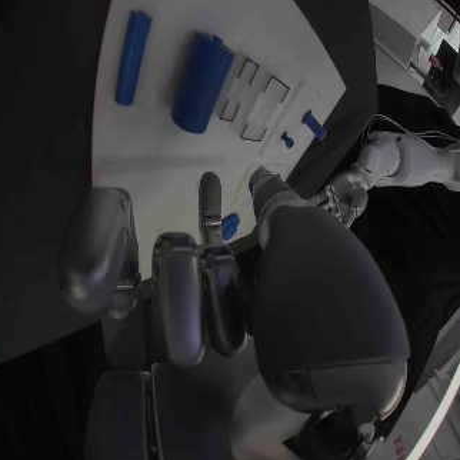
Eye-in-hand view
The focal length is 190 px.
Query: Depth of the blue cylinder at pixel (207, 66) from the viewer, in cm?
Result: approximately 11.6 cm
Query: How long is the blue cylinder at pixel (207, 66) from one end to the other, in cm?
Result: approximately 6.1 cm
